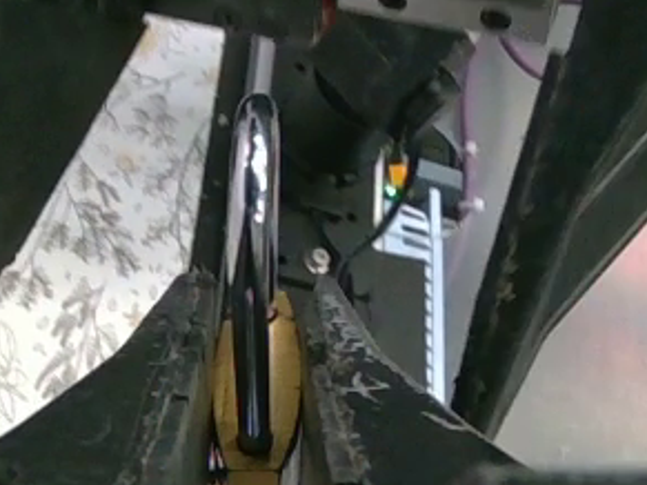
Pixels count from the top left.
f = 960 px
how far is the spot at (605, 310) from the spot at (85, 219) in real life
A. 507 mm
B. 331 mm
B
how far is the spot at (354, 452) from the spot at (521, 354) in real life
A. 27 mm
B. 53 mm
B
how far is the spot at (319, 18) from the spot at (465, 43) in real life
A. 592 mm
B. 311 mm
B
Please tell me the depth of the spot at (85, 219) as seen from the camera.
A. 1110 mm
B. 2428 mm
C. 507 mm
C
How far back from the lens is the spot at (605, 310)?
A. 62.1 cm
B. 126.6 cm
A
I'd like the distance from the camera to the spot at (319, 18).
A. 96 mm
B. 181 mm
B
